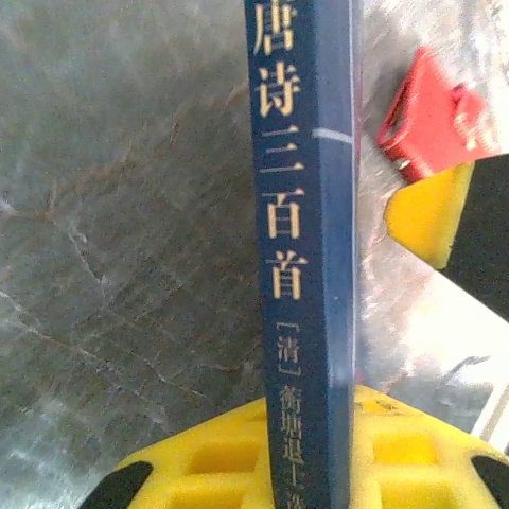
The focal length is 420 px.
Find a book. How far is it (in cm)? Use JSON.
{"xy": [302, 42], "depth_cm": 4.7}
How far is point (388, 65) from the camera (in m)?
0.234
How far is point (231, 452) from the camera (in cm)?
7.3
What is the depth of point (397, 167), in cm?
22.6
